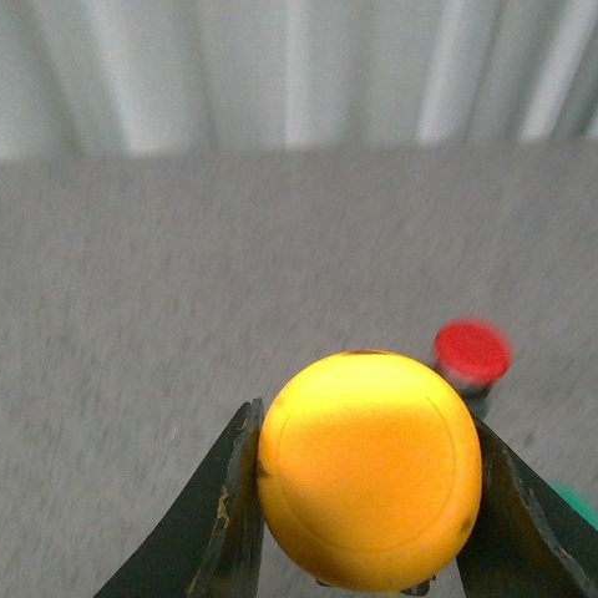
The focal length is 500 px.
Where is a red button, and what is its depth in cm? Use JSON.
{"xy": [470, 348], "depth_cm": 24.1}
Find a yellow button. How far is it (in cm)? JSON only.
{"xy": [370, 449], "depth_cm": 7.9}
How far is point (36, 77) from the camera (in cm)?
46.7
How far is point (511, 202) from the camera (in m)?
0.454
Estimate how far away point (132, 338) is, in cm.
34.3
